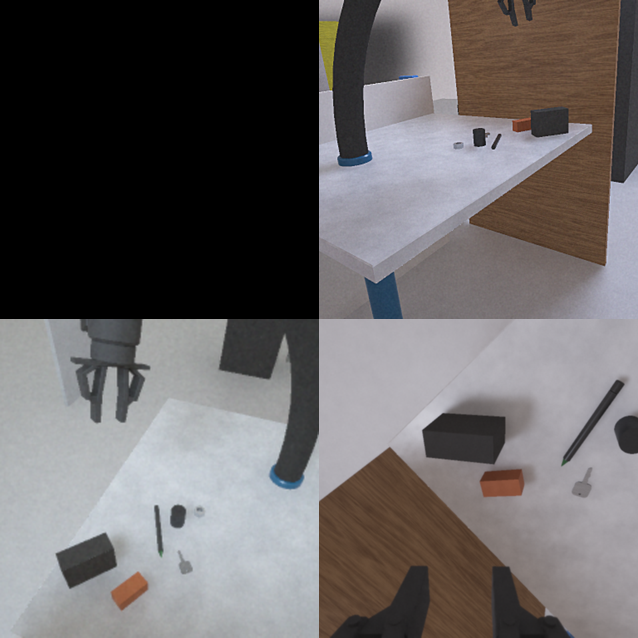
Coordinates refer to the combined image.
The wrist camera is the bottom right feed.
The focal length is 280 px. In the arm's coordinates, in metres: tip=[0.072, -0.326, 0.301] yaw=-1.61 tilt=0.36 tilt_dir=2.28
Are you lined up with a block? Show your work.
Block: at (502, 483)
Going straight down, the gripper lands at: (534, 402)
Offset right in the picture ≈ -0.034 m
Offset up in the picture ≈ -0.126 m
Picture right, in the arm's axes = (cos(yaw), sin(yaw)) = (cos(-1.61), sin(-1.61)) = (-0.039, -0.999)
Picture up, in the arm's axes = (-sin(yaw), cos(yaw)) = (0.999, -0.039)
Move = offset right × picture right + offset up × picture up = -0.034 × (-0.039, -0.999) + (-0.126) × (0.999, -0.039) = (-0.125, 0.039) m
New position = tip + move = (0.072, -0.326) + (-0.125, 0.039) = (-0.053, -0.287) m
Length of the move = √((-0.125)² + 0.039²) = 0.131 m
Lined up (within 0.02 m)? 0.131 ≥ 0.02, so no
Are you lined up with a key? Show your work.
Key: at (583, 485)
Going straight down, the gripper lands at: (534, 402)
Offset right in the picture ≈ 0.092 m
Offset up in the picture ≈ -0.127 m
Picture right, in the arm's axes = (cos(yaw), sin(yaw)) = (cos(-1.61), sin(-1.61)) = (-0.039, -0.999)
Picture up, in the arm's axes = (-sin(yaw), cos(yaw)) = (0.999, -0.039)
Move = offset right × picture right + offset up × picture up = 0.092 × (-0.039, -0.999) + (-0.127) × (0.999, -0.039) = (-0.130, -0.087) m
New position = tip + move = (0.072, -0.326) + (-0.130, -0.087) = (-0.058, -0.413) m
Length of the move = √((-0.130)² + (-0.087)²) = 0.156 m
Lined up (within 0.02 m)? 0.156 ≥ 0.02, so no
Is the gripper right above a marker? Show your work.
Marker: at (593, 420)
Going straight down, the gripper lands at: (534, 402)
Offset right in the picture ≈ 0.084 m
Offset up in the picture ≈ -0.015 m
Picture right, in the arm's axes = (cos(yaw), sin(yaw)) = (cos(-1.61), sin(-1.61)) = (-0.039, -0.999)
Picture up, in the arm's axes = (-sin(yaw), cos(yaw)) = (0.999, -0.039)
Move = offset right × picture right + offset up × picture up = 0.084 × (-0.039, -0.999) + (-0.015) × (0.999, -0.039) = (-0.018, -0.083) m
New position = tip + move = (0.072, -0.326) + (-0.018, -0.083) = (0.054, -0.409) m
Length of the move = √((-0.018)² + (-0.083)²) = 0.085 m
Lined up (within 0.02 m)? 0.085 ≥ 0.02, so no
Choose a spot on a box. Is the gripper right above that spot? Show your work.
Box: at (465, 438)
Going straight down, the gripper lands at: (534, 402)
Offset right in the picture ≈ -0.082 m
Offset up in the picture ≈ -0.034 m
Picture right, in the arm's axes = (cos(yaw), sin(yaw)) = (cos(-1.61), sin(-1.61)) = (-0.039, -0.999)
Picture up, in the arm's axes = (-sin(yaw), cos(yaw)) = (0.999, -0.039)
Move = offset right × picture right + offset up × picture up = -0.082 × (-0.039, -0.999) + (-0.034) × (0.999, -0.039) = (-0.031, 0.083) m
New position = tip + move = (0.072, -0.326) + (-0.031, 0.083) = (0.041, -0.243) m
Length of the move = √((-0.031)² + 0.083²) = 0.089 m
Lined up (within 0.02 m)? 0.089 ≥ 0.02, so no
